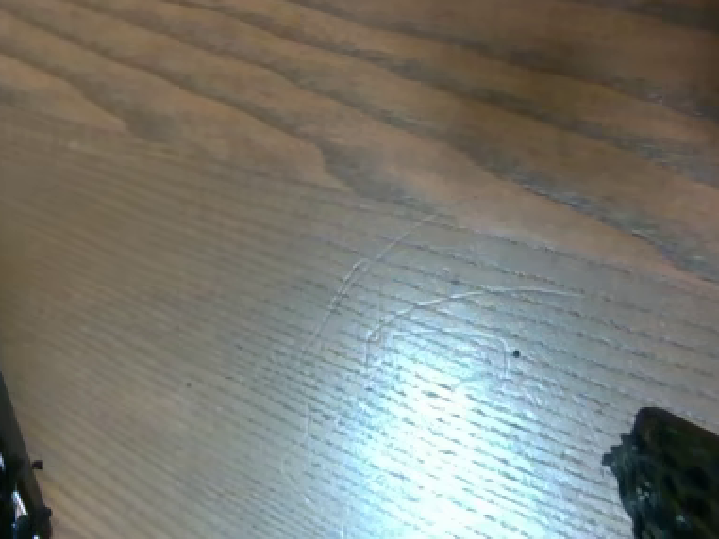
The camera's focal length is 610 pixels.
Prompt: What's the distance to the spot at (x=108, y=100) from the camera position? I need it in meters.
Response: I'd say 0.214 m.

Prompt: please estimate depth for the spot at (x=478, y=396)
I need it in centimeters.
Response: Around 17.8 cm.

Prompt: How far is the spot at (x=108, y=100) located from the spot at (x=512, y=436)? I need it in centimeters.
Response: Somewhere around 17.6 cm.

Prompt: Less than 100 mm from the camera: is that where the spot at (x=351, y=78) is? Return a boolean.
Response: false

